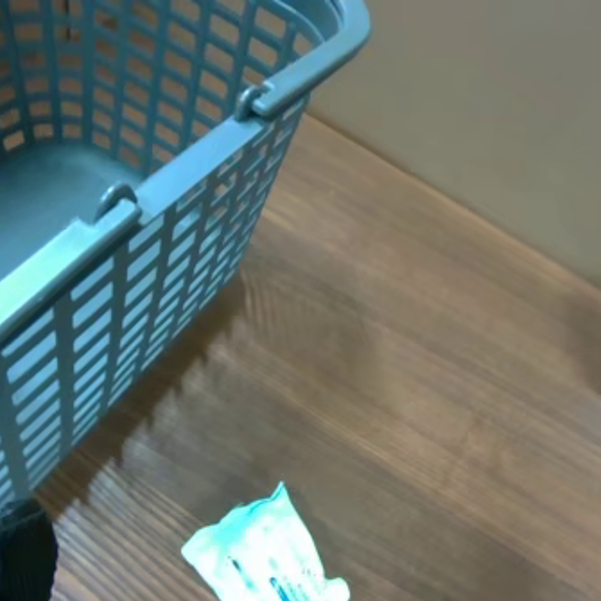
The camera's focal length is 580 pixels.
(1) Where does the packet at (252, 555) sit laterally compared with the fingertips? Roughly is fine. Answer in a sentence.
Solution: To be in line with the packet at (252, 555), the fingertips should slide 0.07 meters left.
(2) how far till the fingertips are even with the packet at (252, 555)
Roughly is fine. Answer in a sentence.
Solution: The gripper's remaining advance to be level with the packet at (252, 555) is 0.22 meters.
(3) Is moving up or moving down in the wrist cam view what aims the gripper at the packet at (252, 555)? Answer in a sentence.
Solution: For the jaws to point directly at the packet at (252, 555), the camera frame direction is down.
